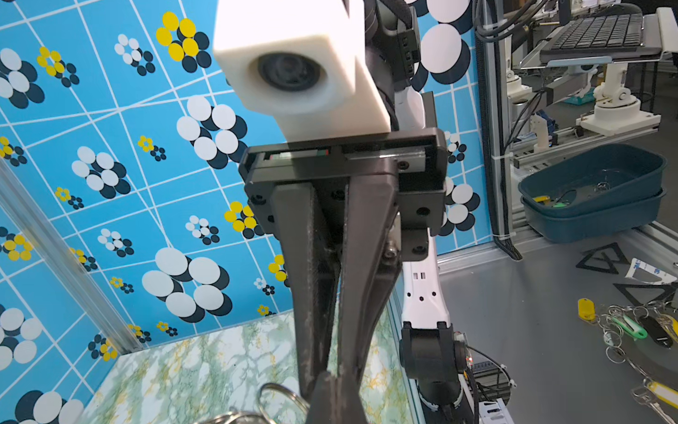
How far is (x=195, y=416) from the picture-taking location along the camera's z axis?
0.599 metres

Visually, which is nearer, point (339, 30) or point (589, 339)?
point (339, 30)

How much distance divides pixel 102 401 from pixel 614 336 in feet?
3.317

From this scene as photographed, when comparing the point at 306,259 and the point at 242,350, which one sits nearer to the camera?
the point at 306,259

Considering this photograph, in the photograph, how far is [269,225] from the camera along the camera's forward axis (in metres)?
0.171

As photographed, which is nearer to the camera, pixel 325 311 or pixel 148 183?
pixel 325 311

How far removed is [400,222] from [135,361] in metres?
0.888

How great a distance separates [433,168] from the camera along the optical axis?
0.147m

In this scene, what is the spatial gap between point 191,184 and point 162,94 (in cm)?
18.1

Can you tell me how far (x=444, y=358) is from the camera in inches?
16.32

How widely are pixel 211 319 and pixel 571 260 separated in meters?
0.877

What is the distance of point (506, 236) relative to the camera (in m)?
0.742

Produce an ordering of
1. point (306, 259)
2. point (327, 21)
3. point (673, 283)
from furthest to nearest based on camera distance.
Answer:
point (673, 283), point (306, 259), point (327, 21)

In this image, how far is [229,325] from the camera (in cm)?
86.8

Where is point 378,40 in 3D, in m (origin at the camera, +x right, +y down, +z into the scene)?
(0.026, -0.106, 0.206)

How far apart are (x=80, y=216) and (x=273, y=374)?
1.822 ft

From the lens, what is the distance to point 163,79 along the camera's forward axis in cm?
58.7

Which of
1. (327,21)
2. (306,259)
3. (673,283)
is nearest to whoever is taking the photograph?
(327,21)

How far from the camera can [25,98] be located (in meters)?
0.587

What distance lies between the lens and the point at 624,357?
18.73 inches

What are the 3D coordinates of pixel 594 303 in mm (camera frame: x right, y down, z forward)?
(450, 152, 560)

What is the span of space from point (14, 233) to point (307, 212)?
0.862 meters

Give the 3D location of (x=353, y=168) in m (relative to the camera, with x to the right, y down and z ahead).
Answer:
(0.007, -0.018, 0.136)
